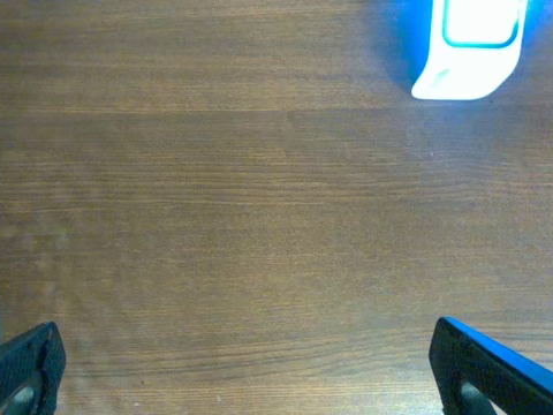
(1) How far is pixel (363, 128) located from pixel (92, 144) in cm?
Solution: 29.5
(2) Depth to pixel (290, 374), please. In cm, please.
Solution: 36.4
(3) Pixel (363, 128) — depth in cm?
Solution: 41.8
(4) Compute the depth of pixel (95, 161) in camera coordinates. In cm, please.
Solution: 38.5
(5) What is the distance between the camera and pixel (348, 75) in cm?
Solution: 42.8
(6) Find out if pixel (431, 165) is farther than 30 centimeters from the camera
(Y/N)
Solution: Y.
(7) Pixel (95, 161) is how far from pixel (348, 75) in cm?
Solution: 29.5
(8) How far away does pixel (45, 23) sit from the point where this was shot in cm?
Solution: 40.8
